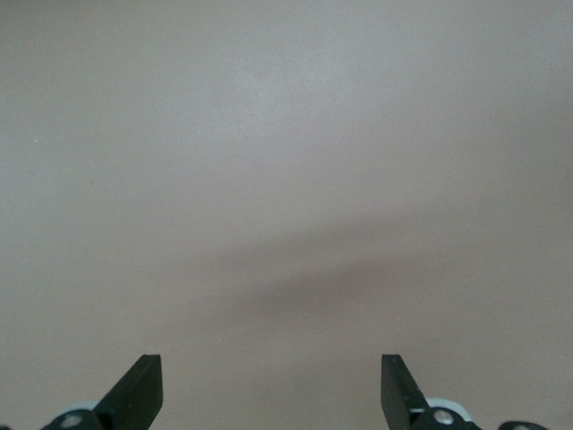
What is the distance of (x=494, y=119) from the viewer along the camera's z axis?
21.14 inches

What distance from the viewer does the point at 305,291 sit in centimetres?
58.7

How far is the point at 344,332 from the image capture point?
0.597 m

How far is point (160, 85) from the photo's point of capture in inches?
21.23

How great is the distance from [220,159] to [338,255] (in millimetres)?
231

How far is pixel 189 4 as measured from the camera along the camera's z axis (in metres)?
0.520

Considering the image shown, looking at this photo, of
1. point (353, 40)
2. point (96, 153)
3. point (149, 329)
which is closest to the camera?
point (353, 40)

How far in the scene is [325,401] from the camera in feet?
2.026

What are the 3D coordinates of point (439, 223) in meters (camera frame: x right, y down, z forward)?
(0.236, 0.013, 0.565)

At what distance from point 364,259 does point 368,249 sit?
1.6 cm

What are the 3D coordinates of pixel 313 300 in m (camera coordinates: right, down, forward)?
(0.044, 0.136, 0.589)

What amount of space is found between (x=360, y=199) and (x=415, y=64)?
0.681ft

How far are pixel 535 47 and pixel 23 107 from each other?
0.742 meters

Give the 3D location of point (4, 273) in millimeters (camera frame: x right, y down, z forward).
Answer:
(-443, 92, 591)

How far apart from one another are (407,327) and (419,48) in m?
0.424

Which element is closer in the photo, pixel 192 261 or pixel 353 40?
pixel 353 40

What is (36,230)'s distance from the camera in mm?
579

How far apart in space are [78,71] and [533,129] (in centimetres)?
66.6

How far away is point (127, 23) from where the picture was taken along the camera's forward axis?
52.6 cm

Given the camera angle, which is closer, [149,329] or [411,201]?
[411,201]

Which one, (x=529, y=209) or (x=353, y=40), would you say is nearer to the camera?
(x=353, y=40)

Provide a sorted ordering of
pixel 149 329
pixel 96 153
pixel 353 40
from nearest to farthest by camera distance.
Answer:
pixel 353 40 < pixel 96 153 < pixel 149 329

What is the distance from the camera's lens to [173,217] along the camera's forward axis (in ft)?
1.876
